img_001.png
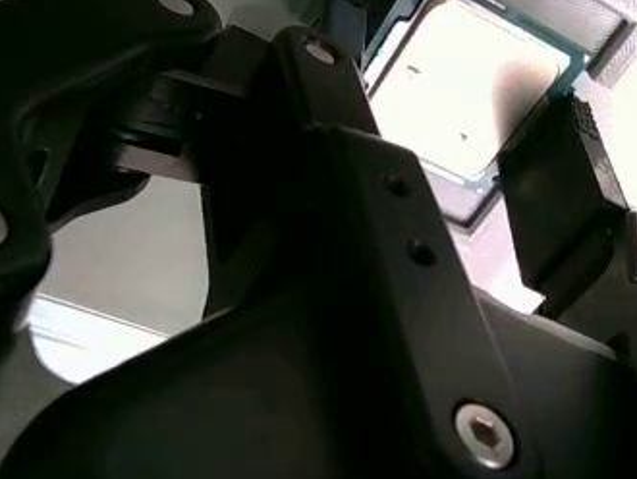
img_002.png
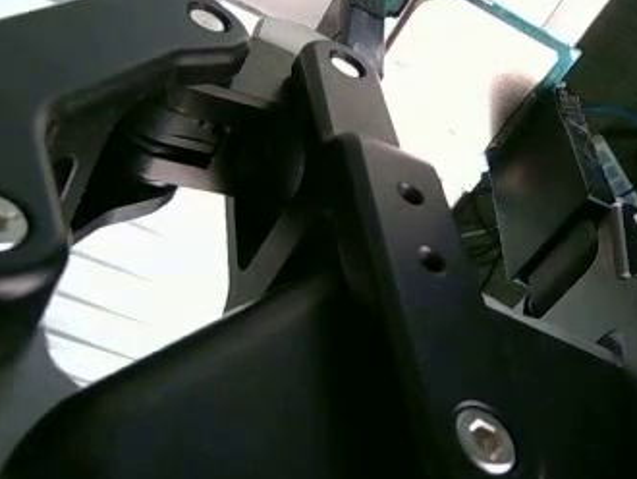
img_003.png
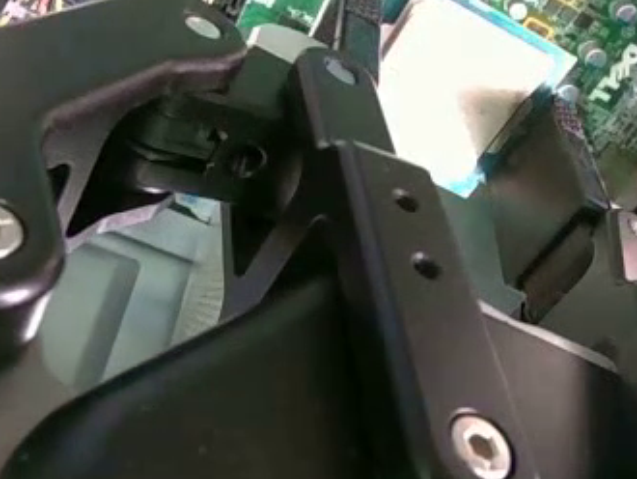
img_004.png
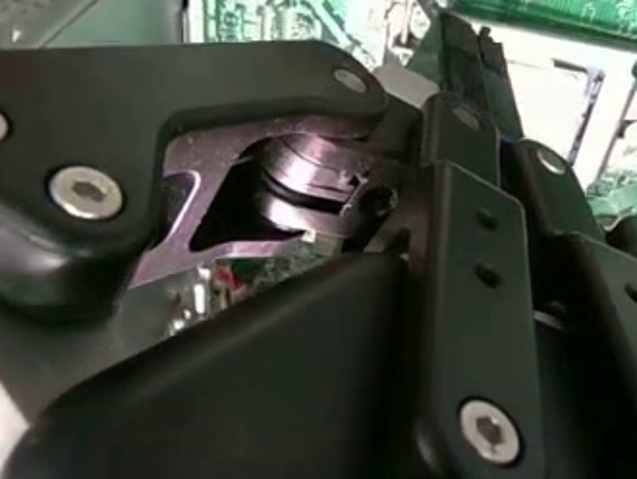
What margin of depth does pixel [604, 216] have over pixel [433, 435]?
15.4 cm.
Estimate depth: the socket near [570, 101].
19.3 cm.
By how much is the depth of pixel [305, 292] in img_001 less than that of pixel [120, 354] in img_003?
22.2 cm.
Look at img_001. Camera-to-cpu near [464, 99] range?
14.4 cm.
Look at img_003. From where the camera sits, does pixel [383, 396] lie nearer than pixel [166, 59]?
Yes.
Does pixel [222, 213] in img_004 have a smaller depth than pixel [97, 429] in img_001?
No.
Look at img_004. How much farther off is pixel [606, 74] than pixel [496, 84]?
3.4 cm.
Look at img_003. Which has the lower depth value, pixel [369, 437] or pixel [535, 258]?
Pixel [369, 437].
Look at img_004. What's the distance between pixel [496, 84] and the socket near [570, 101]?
5.0 cm.
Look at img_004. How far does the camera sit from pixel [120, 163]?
8.3 cm.
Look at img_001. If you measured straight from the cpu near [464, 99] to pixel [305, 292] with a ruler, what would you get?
7.3 cm.
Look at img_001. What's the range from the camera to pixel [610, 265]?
11.8 cm.
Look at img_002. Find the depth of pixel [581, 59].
126.2 cm.
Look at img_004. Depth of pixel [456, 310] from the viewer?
8.1 cm.
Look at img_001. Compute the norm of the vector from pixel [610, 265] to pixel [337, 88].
5.1 cm.
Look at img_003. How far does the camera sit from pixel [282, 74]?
12.0 cm.
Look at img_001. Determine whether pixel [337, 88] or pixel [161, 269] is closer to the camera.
Pixel [337, 88].
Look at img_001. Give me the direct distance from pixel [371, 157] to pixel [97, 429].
4.6 cm.
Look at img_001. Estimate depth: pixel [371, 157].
9.4 cm.
